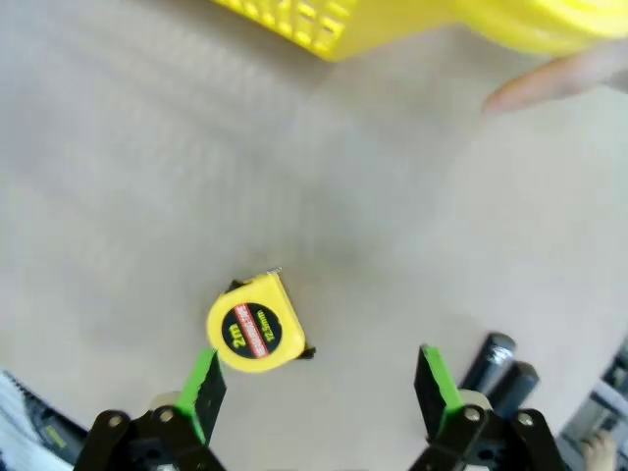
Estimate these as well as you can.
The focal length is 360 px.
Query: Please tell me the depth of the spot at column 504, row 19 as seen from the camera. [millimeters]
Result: Around 63 millimeters.
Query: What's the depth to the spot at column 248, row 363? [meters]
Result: That's 0.222 meters.
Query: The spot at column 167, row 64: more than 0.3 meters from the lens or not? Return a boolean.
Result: False
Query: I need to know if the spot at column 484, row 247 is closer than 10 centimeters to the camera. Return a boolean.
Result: False
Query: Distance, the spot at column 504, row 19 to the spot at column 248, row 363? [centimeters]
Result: I'd say 22.3 centimeters.
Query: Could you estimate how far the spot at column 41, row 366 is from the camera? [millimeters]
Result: About 230 millimeters.
